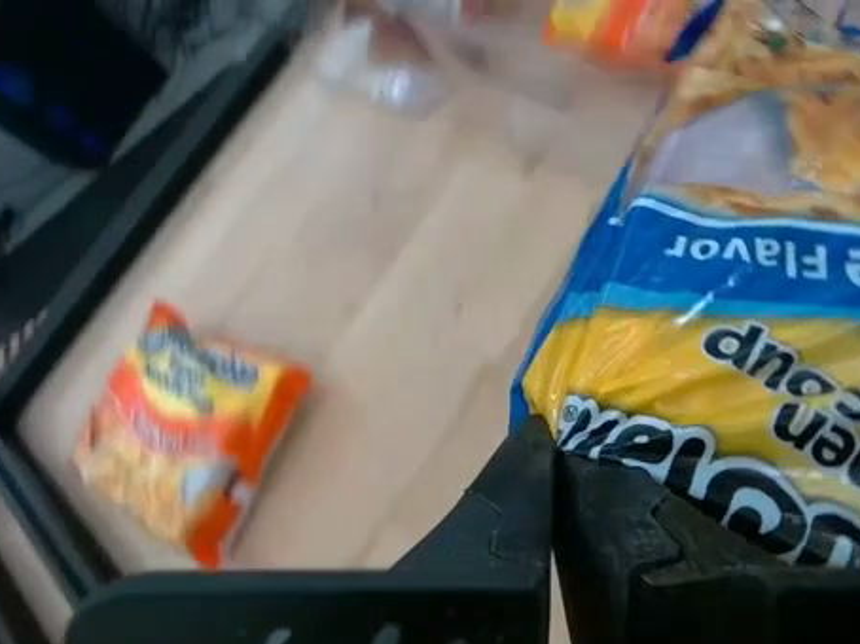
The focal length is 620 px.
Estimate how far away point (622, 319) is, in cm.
10.5
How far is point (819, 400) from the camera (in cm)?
9.4
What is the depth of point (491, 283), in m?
0.329
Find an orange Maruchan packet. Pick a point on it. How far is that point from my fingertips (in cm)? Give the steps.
Where the fingertips would meet: at (550, 453), depth ≈ 11.0 cm
Orange Maruchan packet: at (192, 413), depth ≈ 32.1 cm
Forward = object depth - fingertip depth = 32.1 - 11.0 = 21.1 cm
Right of the fingertips ≈ -16.9 cm
Down from the fingertips ≈ 1.7 cm
Total distance = √(forward² + right² + down²) = √(21.1² + (-16.9)² + 1.7²) = 27.1 cm
